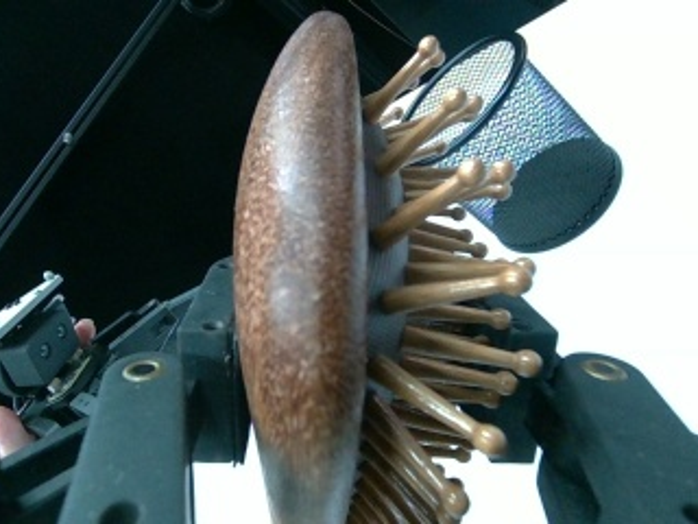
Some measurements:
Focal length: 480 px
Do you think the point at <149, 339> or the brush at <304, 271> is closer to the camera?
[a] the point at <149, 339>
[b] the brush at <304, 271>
[b]
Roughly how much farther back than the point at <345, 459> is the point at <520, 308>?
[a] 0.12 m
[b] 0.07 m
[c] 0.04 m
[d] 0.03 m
[d]
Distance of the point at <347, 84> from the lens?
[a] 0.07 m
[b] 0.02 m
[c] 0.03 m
[a]
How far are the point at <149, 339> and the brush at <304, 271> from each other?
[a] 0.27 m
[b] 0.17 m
[a]
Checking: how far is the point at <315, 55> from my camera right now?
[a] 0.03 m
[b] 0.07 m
[b]
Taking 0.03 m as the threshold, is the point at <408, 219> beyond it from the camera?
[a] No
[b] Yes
[b]
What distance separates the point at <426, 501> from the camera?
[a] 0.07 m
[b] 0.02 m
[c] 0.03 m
[a]
